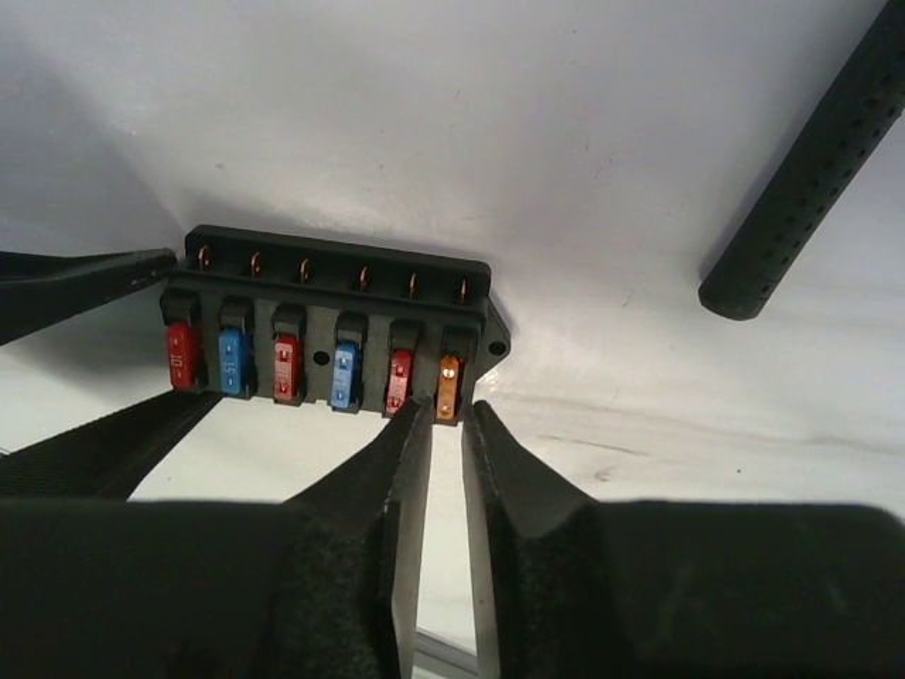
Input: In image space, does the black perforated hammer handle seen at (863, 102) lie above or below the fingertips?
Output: Above
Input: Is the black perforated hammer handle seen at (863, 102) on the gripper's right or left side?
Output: Right
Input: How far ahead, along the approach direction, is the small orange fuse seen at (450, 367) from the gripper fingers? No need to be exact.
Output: 21mm
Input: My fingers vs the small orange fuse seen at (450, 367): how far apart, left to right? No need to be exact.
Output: 4mm right
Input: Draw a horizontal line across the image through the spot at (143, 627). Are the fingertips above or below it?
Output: Above
